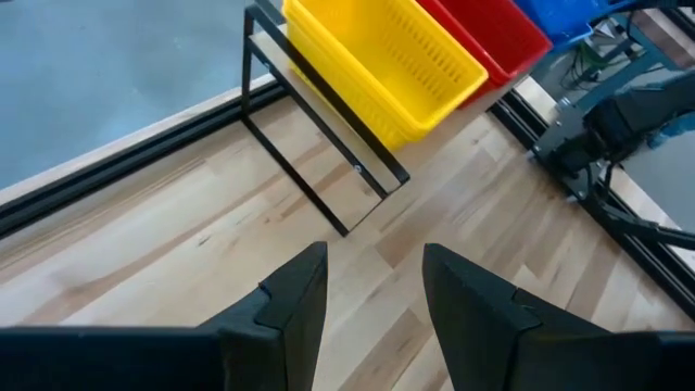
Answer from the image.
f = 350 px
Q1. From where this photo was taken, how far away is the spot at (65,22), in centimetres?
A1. 130.8 cm

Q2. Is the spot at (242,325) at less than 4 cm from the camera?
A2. Nope

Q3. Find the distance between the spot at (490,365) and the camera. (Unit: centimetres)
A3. 6.8 cm

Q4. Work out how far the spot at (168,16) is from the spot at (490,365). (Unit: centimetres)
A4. 181.4 cm

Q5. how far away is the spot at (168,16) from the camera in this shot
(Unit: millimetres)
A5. 1483 mm

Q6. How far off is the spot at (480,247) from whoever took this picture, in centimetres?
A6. 51.1 cm

